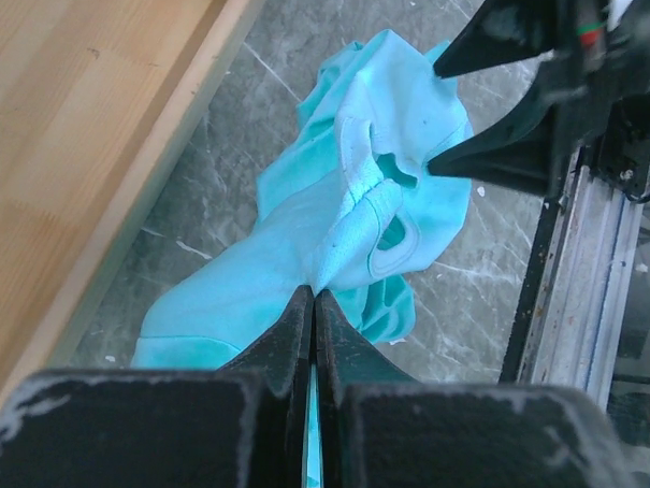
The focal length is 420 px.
What is the distance between the camera and the spot at [448, 313]? Use a full sentence.
The distance from the camera to the spot at [448, 313] is 396 mm.

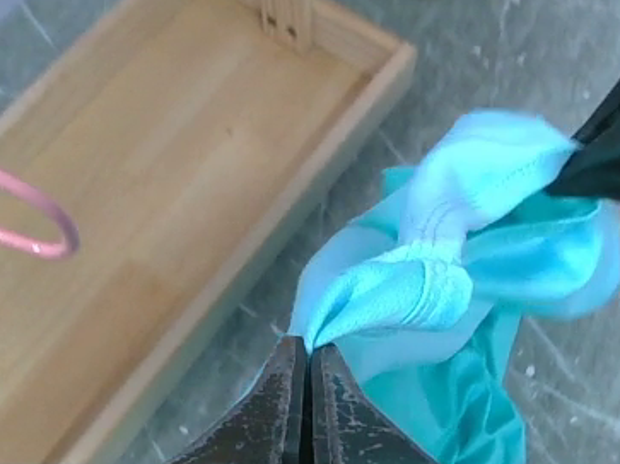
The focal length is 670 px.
What is the distance between the camera and the spot at [540, 355]? Use a full sentence.
The distance from the camera to the spot at [540, 355] is 510 mm.

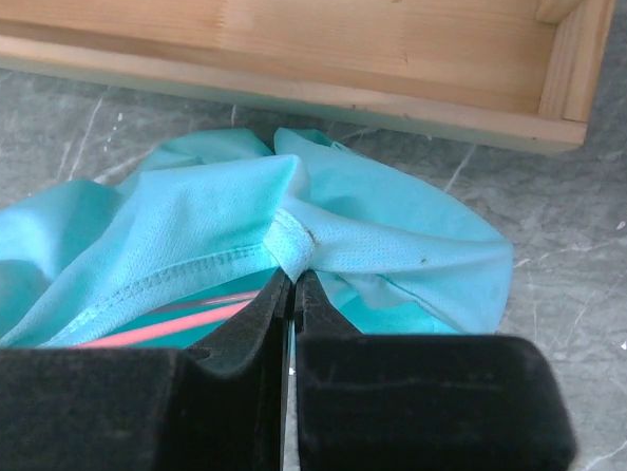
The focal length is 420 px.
What is the distance between the camera and the spot at [497, 37]? Use a full sentence.
The distance from the camera to the spot at [497, 37] is 310 mm.

